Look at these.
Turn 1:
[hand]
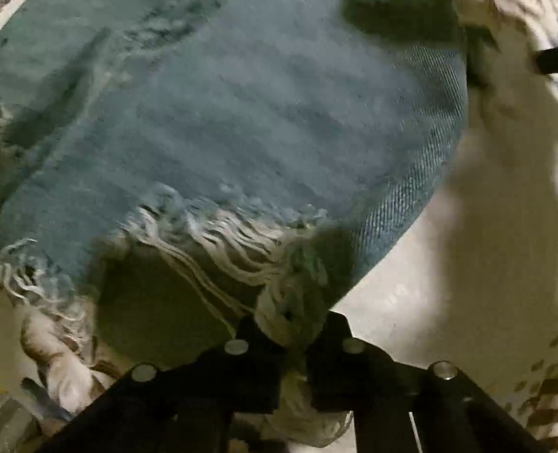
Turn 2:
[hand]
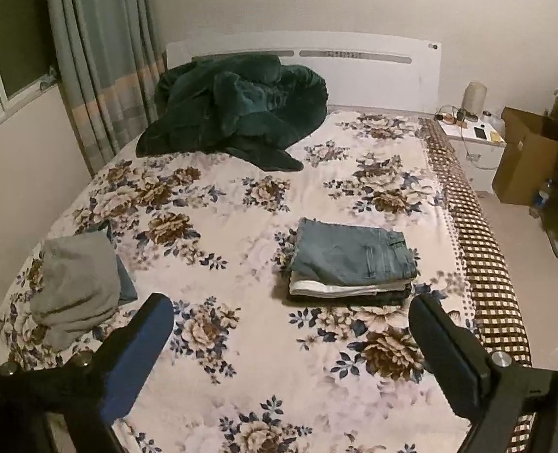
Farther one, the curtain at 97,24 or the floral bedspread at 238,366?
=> The curtain.
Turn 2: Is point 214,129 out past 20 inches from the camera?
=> Yes.
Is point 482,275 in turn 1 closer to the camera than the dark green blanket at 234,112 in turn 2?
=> Yes.
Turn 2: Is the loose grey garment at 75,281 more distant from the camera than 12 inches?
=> Yes.
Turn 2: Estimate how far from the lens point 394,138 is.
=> 53.9 inches.
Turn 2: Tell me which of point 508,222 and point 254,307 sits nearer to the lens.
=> Point 254,307.
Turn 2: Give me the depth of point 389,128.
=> 56.9 inches.
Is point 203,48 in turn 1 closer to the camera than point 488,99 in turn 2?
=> Yes.
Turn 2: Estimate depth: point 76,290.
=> 26.8 inches.
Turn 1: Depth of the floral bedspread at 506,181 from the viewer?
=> 5.1 inches.
